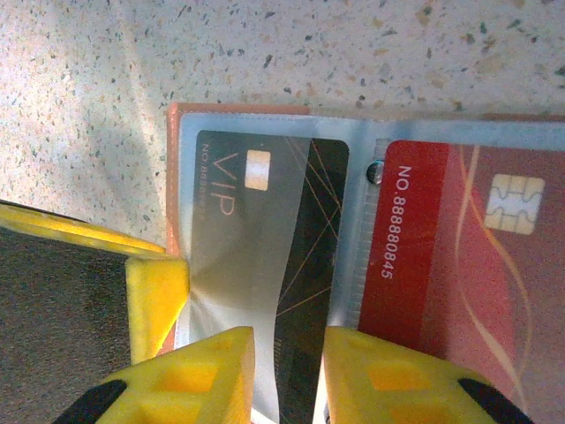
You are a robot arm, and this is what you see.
After swapping the black VIP card at <267, 199> with the red credit card at <465, 286>, is the black VIP card at <267, 199> on the left or right side of the red credit card at <465, 286>, as seen by the camera?
Right.
In the camera image, which way does the gripper travel when it goes straight from the black VIP card at <267, 199> over to the red credit card at <465, 286>: left or right?
Right.
